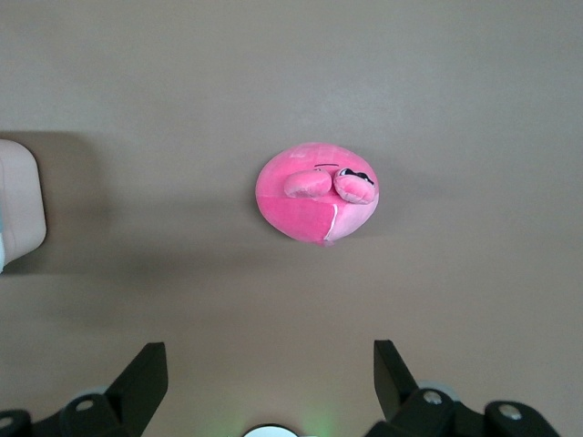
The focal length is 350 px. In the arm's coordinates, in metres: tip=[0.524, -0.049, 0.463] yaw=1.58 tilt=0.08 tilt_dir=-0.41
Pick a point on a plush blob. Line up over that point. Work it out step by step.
Plush blob: at (304, 205)
Where the gripper would land: (291, 216)
Offset right in the picture ≈ 0.018 m
Offset up in the picture ≈ 0.019 m
Picture right, in the arm's axes = (cos(yaw), sin(yaw)) = (cos(1.58), sin(1.58)) = (-0.009, 1.000)
Picture up, in the arm's axes = (-sin(yaw), cos(yaw)) = (-1.000, -0.009)
Move = offset right × picture right + offset up × picture up = 0.018 × (-0.009, 1.000) + 0.019 × (-1.000, -0.009) = (-0.019, 0.018) m
Goal = tip + move = (0.524, -0.049) + (-0.019, 0.018) = (0.505, -0.031) m
Distance to move = √((-0.019)² + 0.018²) = 0.026 m
Lined up before the move (within 0.02 m)? 0.026 ≥ 0.02, so no
